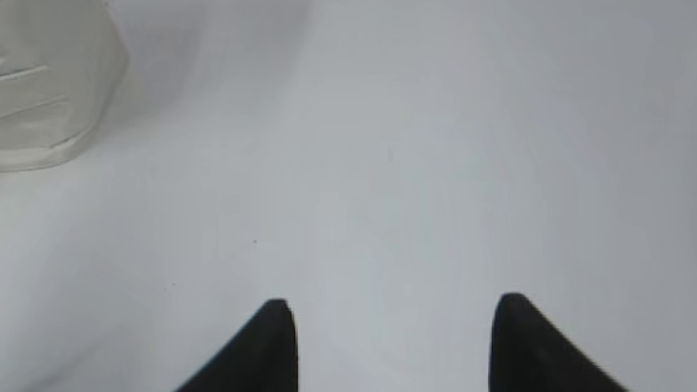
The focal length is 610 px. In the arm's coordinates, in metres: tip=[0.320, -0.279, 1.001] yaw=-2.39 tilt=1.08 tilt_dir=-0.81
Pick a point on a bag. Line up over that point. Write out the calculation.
Bag: pixel (50, 67)
Going straight down, the gripper lands: below the image
Offset right in the image ≈ -0.201 m
Offset up in the image ≈ 0.244 m
Image right, in the arm's axes = (cos(yaw), sin(yaw)) = (cos(-2.39), sin(-2.39)) = (-0.731, -0.683)
Image up, in the arm's axes = (-sin(yaw), cos(yaw)) = (0.683, -0.731)
Move = offset right × image right + offset up × image up = -0.201 × (-0.731, -0.683) + 0.244 × (0.683, -0.731) = (0.314, -0.041) m
Target = tip + move = (0.320, -0.279) + (0.314, -0.041) = (0.634, -0.320) m
Length of the move = √(0.314² + (-0.041)²) = 0.317 m
Already lined up (within 0.02 m)? 0.317 ≥ 0.02, so no
